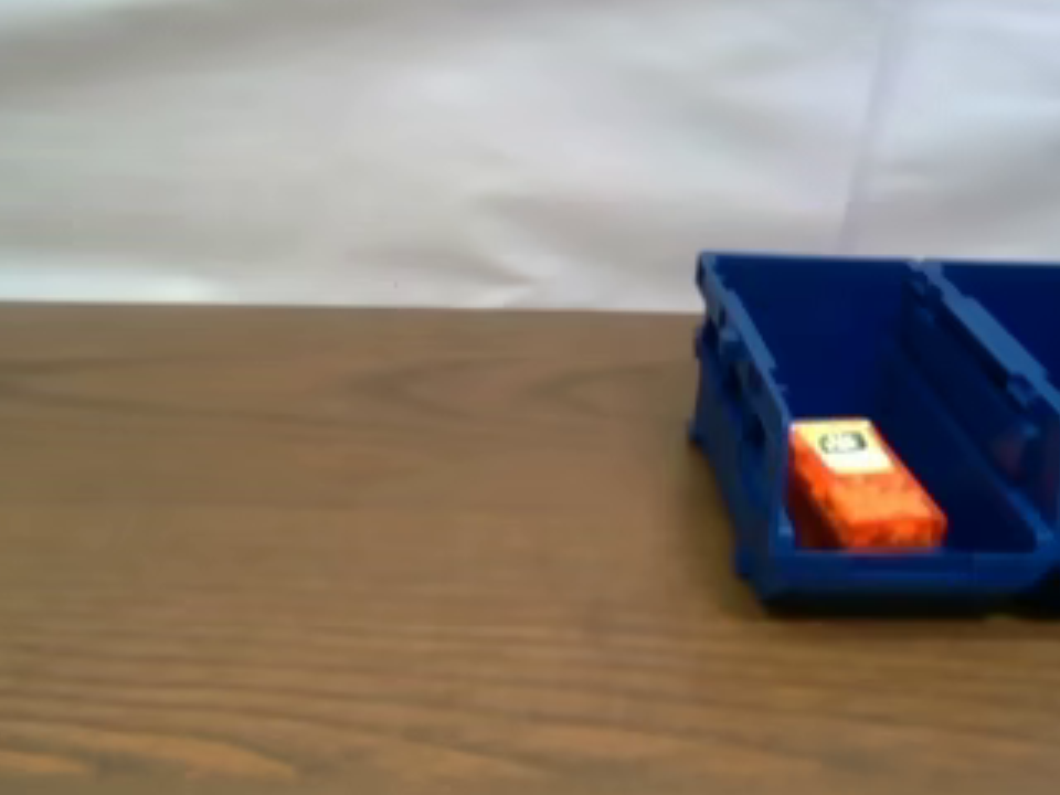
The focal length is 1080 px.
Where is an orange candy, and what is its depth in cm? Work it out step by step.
Location: (859, 501)
Endpoints: (790, 485), (919, 485)
Span in the image = 919 − 790 = 129 px
Real span ≈ 4.5 cm
Depth = focal length × real span / span in the image = 1080 × 4.5 / 129 = 37.7 cm
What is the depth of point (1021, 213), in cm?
57.2
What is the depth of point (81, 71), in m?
0.539
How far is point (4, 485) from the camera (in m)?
0.442
